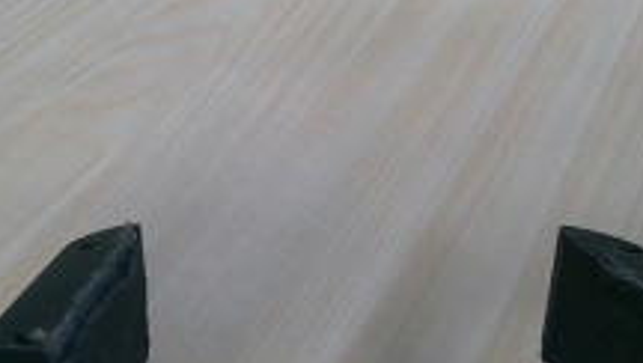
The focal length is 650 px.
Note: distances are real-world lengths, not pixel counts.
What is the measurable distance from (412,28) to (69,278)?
0.617 feet

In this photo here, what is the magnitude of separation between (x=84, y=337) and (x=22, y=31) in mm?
185

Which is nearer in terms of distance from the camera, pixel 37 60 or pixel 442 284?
pixel 442 284

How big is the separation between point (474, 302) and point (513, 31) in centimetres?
11.9

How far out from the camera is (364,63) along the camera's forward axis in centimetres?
22.9

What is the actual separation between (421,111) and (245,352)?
10.2 cm

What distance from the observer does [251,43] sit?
231 mm

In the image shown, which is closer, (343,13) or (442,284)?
(442,284)

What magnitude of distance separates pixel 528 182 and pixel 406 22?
3.18 inches

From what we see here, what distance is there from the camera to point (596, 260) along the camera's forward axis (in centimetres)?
9.1

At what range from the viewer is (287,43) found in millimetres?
232

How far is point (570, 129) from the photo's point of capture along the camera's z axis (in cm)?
21.7

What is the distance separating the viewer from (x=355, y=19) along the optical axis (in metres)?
0.244

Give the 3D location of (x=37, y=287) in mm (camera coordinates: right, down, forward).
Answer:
(-36, 13, 78)

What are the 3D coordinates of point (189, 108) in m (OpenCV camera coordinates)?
(-0.043, -0.023, 0.208)

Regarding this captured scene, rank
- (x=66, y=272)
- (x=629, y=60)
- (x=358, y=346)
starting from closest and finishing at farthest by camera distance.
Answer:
(x=66, y=272) < (x=358, y=346) < (x=629, y=60)

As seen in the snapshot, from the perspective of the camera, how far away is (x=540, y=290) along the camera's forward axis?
6.96 inches

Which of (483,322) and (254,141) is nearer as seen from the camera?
(483,322)

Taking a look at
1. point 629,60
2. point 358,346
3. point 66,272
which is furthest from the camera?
point 629,60

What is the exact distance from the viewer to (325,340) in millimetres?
161

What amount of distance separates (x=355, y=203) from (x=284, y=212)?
21mm

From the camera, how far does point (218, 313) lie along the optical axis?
0.535 feet

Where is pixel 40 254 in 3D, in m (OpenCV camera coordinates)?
(-0.076, 0.020, 0.169)
